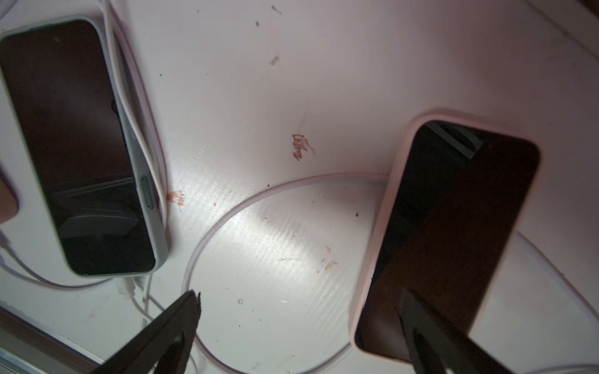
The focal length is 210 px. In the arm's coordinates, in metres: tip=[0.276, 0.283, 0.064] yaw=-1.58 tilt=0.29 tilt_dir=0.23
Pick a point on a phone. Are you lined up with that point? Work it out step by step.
Phone: at (465, 170)
Going straight down, the gripper lands at: (302, 244)
Gap right in the picture: about 0.095 m
Gap up in the picture: about 0.052 m
Picture right, in the arm's axes = (cos(yaw), sin(yaw)) = (cos(-1.58), sin(-1.58)) = (-0.009, -1.000)
Picture up, in the arm's axes = (-sin(yaw), cos(yaw)) = (1.000, -0.009)
Move = gap right * picture right + gap up * picture up = 0.095 * (-0.009, -1.000) + 0.052 * (1.000, -0.009) = (0.051, -0.095) m
New position = tip + move = (0.276, 0.283) + (0.051, -0.095) = (0.327, 0.188) m
Length of the move = sqrt(0.051^2 + (-0.095)^2) = 0.108 m
Lined up (within 0.02 m)? 0.108 >= 0.02, so no
